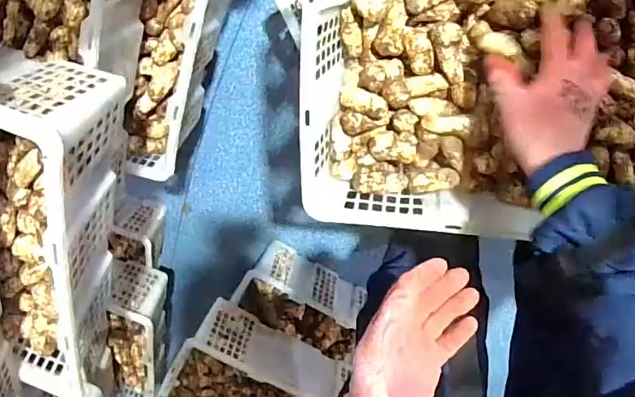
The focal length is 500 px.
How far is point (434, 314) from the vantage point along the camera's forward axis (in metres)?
0.416

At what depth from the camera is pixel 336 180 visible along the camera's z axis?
55.2 centimetres

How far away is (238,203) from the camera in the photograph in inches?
44.16

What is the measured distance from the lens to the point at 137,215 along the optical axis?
41.96 inches

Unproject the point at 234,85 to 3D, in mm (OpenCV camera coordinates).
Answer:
(-174, -229, 985)

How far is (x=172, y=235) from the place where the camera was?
3.905 ft

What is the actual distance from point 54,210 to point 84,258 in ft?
0.423

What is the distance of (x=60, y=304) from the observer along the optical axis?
42.0cm

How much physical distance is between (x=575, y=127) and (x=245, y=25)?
0.713 meters

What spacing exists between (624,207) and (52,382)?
610mm

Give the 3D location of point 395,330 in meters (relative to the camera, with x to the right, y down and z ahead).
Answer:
(0.058, 0.099, 0.363)

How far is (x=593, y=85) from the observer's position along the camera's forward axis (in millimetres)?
379

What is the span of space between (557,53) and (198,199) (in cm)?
90.0

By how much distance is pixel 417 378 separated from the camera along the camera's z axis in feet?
1.242

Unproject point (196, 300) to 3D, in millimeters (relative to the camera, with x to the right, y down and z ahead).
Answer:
(-320, 247, 1249)

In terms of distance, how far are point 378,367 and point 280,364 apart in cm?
65.8

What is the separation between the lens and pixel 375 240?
1167 mm
